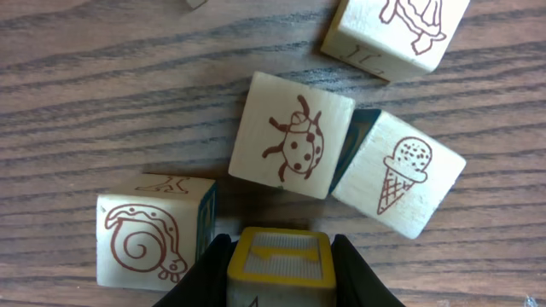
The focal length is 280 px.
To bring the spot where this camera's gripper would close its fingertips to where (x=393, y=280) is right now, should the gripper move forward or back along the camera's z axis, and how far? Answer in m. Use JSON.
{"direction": "forward", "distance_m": 0.022}

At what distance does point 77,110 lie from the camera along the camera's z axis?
10.6cm

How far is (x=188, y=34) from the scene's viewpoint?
102 millimetres

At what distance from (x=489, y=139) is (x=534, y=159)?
21mm

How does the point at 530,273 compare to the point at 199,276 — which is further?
the point at 530,273

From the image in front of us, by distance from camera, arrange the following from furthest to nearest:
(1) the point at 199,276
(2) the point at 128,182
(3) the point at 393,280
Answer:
1. (3) the point at 393,280
2. (2) the point at 128,182
3. (1) the point at 199,276

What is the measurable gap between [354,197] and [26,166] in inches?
4.94

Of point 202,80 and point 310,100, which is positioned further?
point 202,80

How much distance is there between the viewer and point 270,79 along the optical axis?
7.6 centimetres

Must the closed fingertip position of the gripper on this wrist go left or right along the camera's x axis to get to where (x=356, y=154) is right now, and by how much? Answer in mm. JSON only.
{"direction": "right", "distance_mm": 25}

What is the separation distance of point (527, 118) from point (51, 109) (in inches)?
7.31

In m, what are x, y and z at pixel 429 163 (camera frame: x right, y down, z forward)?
(0.045, 0.003, 0.080)

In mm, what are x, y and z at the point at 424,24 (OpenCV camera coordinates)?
(41, -35, 74)

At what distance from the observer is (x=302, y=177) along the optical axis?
80 millimetres

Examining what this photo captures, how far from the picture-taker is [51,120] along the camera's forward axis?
10.6cm

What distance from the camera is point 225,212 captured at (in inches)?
4.43

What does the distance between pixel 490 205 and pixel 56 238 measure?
0.18 meters

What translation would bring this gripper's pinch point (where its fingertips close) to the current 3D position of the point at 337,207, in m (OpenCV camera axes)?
(0.027, -0.012, 0.017)

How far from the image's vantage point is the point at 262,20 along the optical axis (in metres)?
0.10

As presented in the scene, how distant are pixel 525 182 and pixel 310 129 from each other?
10.0cm

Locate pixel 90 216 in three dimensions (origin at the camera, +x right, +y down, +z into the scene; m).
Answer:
(-0.075, 0.025, 0.112)

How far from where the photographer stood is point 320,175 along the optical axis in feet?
0.26

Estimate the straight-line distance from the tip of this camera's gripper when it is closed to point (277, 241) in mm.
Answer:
7

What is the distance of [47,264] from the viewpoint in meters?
0.12

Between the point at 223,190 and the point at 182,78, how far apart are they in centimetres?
4.6

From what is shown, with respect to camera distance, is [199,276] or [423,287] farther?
[423,287]

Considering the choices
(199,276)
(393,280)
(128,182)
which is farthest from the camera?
(393,280)
